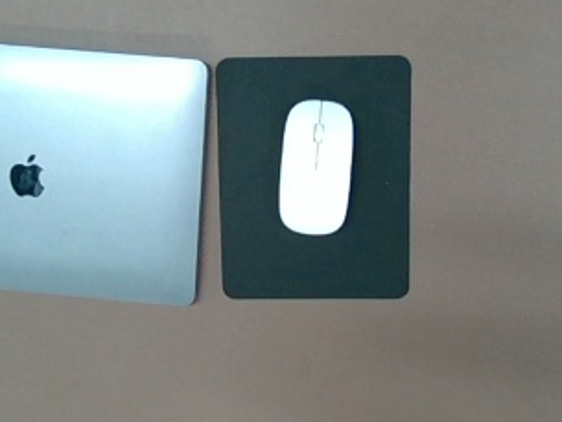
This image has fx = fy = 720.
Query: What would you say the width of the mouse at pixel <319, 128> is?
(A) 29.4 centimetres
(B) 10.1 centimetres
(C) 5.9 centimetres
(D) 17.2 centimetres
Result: C
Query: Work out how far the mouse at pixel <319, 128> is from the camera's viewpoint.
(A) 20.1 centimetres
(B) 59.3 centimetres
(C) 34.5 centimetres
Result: B
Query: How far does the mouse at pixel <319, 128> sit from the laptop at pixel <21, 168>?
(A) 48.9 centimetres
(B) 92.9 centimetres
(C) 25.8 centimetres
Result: C
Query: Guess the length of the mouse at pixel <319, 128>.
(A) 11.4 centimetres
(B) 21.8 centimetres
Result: A
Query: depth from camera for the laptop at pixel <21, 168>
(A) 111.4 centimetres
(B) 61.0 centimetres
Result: B
